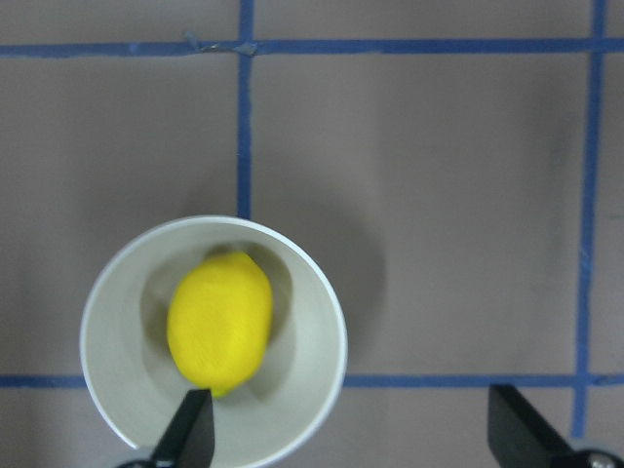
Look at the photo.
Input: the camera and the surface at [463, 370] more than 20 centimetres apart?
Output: Yes.
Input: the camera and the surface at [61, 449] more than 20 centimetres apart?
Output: Yes.
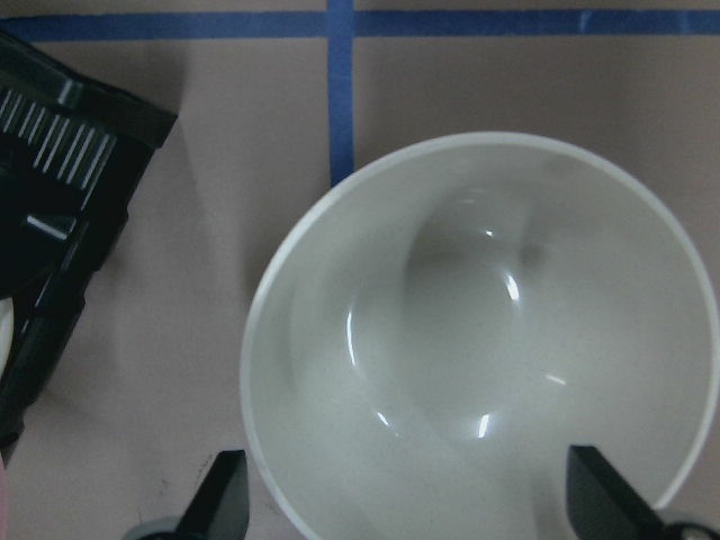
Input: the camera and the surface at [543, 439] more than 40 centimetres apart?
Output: No.
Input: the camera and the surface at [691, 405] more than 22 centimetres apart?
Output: No.
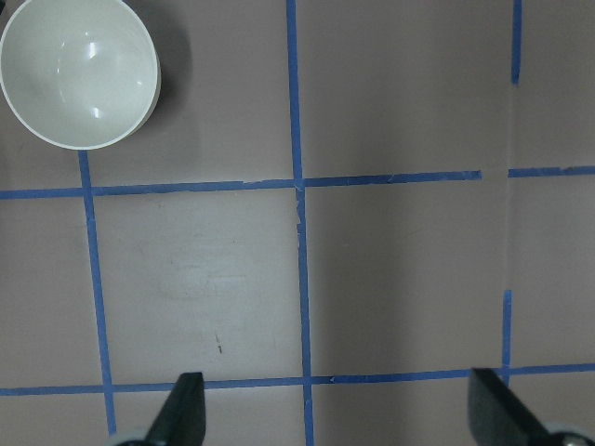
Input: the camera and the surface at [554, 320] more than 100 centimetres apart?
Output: No.
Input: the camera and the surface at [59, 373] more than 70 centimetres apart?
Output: No.
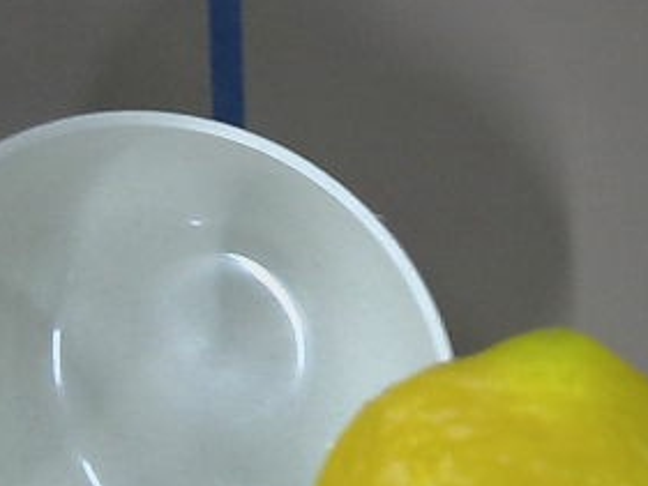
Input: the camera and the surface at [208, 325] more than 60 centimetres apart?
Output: No.
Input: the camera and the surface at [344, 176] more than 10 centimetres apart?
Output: Yes.
